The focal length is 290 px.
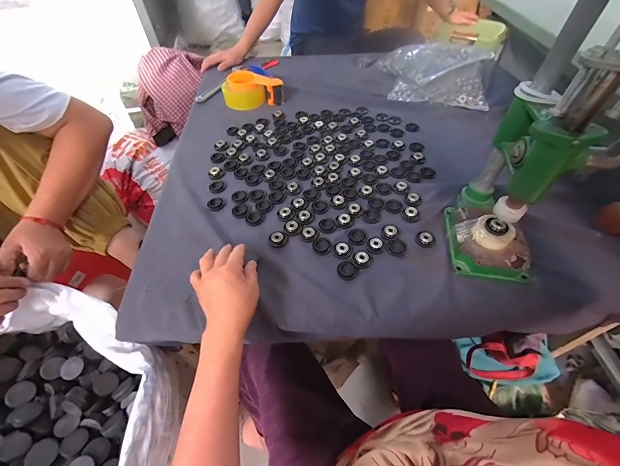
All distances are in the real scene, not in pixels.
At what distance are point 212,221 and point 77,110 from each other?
317 mm

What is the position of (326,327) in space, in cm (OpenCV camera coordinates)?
(2.4, 14.1, 42.8)

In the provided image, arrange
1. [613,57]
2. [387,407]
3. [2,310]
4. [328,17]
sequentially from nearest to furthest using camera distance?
1. [613,57]
2. [2,310]
3. [387,407]
4. [328,17]

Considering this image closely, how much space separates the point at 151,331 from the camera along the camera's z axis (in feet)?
1.38

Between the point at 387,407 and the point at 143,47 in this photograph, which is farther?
the point at 143,47

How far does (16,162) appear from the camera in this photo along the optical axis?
48.7cm

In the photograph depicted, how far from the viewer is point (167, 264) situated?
0.49 m

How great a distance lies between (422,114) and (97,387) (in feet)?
2.98

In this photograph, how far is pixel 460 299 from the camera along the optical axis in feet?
1.42

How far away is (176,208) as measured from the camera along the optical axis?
0.56 meters

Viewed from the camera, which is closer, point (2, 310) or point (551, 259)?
point (2, 310)

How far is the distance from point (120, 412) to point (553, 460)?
52.8 centimetres

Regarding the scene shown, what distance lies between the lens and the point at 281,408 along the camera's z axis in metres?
0.43

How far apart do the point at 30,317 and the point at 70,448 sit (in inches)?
9.03

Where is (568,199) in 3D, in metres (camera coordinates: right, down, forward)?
(0.526, -0.068, 0.584)

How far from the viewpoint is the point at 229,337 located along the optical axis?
1.138 feet

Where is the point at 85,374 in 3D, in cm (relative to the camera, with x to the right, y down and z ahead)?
(-36.4, 22.9, 46.6)

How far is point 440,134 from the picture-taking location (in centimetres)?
74.2

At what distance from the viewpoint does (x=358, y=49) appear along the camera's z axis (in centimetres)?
123.5

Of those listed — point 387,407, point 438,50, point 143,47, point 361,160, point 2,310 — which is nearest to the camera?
point 2,310

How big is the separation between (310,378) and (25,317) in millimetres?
487

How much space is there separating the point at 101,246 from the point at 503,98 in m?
1.20

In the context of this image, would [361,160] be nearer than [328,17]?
Yes
